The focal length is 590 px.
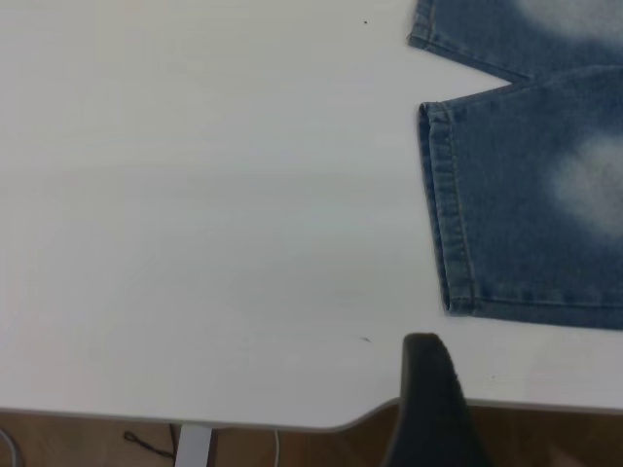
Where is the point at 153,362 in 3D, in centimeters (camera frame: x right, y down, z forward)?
(-10.6, 7.8, 38.5)

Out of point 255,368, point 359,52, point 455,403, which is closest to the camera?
point 455,403

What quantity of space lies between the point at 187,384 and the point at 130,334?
0.180 feet

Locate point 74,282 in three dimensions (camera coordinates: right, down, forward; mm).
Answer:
(-171, 29, 421)

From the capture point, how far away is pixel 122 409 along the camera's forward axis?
14.58 inches

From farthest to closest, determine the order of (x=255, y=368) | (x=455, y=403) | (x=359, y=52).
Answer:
(x=359, y=52)
(x=255, y=368)
(x=455, y=403)

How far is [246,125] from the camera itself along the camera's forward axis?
1.603 feet

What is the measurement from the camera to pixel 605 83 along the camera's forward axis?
0.473 meters

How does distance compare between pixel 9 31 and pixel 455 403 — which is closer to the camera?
pixel 455 403

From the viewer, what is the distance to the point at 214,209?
1.462 feet

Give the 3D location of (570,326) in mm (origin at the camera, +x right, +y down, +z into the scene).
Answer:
(155, 53, 370)

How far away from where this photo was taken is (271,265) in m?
0.416

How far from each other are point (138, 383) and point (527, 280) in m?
0.256

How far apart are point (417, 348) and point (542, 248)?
31.0 centimetres

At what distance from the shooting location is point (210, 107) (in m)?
0.502

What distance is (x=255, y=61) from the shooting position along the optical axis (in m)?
0.528

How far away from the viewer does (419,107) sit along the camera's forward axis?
1.575ft

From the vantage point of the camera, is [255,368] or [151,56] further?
[151,56]

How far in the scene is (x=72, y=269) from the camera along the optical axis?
1.399 feet

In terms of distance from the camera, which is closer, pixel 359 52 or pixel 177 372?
pixel 177 372

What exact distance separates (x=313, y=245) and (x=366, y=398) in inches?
4.52

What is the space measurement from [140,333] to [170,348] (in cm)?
2.5

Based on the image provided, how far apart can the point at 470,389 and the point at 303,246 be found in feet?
0.483
